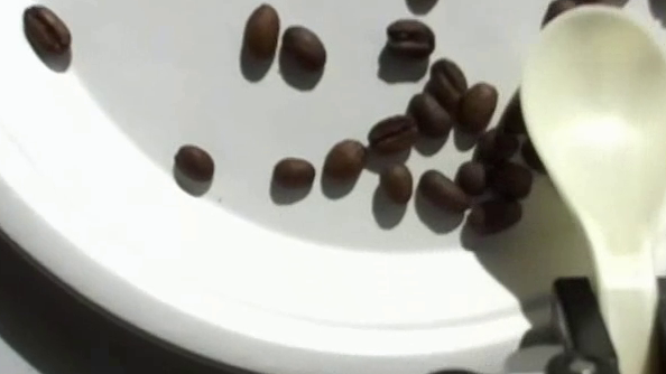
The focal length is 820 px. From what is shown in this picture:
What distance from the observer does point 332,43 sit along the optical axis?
7.39 inches

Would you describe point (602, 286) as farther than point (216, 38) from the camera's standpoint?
No

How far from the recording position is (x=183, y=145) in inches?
7.67

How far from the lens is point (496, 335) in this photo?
0.597ft

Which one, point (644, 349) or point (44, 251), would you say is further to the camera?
point (44, 251)

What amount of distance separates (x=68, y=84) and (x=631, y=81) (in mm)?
123

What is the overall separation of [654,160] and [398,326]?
0.067 m

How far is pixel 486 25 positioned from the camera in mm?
183

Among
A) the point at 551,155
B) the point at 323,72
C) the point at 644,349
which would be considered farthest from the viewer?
the point at 323,72

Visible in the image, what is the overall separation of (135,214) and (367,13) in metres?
0.067

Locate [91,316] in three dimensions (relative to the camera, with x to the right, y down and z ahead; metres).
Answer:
(-0.056, 0.031, 0.205)

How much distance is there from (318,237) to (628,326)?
0.077 meters

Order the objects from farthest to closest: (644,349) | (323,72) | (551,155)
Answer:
(323,72) → (551,155) → (644,349)

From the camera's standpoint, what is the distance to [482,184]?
0.186 m

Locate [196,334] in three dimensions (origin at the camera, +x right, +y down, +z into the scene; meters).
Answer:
(-0.029, 0.032, 0.182)

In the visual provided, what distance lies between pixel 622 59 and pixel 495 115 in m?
0.031

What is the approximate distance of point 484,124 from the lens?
0.184 m

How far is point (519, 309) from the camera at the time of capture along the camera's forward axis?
185 millimetres

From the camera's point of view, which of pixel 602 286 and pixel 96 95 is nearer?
pixel 602 286

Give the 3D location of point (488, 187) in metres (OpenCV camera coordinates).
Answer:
(0.036, 0.000, 0.186)

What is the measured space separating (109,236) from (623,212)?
0.356 feet

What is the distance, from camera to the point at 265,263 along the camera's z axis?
7.52 inches

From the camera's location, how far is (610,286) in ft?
0.493
